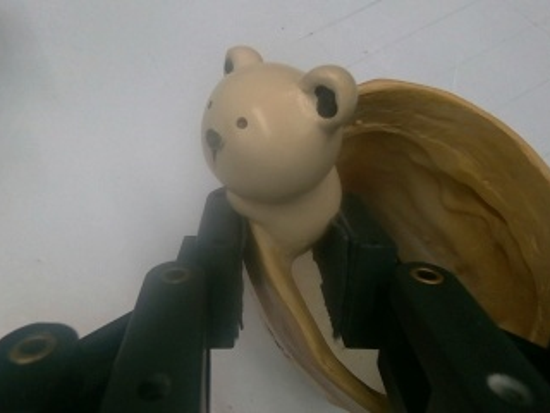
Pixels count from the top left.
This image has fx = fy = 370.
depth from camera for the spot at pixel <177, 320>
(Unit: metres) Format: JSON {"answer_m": 0.059}
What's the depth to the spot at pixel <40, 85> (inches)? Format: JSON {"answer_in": 7.8}
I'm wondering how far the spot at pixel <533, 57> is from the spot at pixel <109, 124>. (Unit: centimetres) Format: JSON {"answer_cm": 21.9}
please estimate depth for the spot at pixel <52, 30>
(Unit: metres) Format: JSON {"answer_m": 0.215}
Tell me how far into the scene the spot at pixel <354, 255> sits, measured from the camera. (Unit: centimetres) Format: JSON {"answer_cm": 7.5}
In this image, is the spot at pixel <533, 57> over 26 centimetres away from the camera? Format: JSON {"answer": false}
